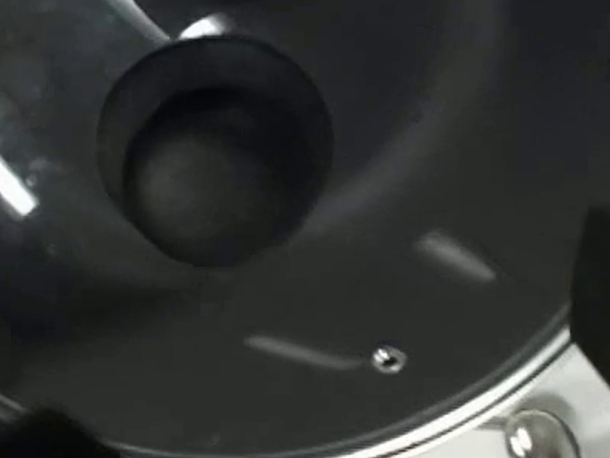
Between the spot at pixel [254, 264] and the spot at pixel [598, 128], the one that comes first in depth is the spot at pixel [598, 128].
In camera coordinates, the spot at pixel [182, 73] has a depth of 263mm.
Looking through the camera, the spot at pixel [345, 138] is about 417mm away.
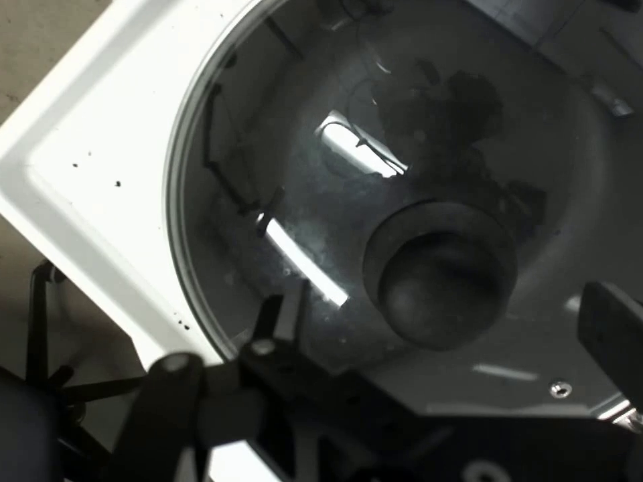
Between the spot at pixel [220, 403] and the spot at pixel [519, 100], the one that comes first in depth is the spot at pixel [220, 403].
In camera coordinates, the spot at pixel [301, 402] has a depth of 95mm.
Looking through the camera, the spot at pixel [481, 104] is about 288mm away.
